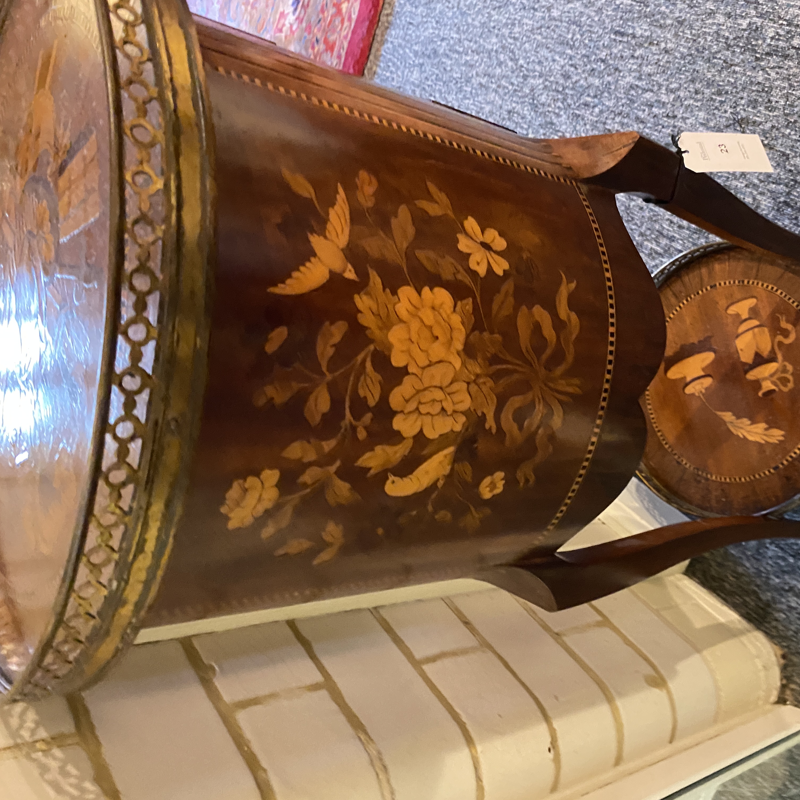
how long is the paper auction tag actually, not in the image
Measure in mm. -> 74 millimetres
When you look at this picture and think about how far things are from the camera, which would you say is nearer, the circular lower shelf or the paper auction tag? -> the paper auction tag
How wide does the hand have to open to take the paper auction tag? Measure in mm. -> 30 millimetres
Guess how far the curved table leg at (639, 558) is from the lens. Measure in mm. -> 733 millimetres
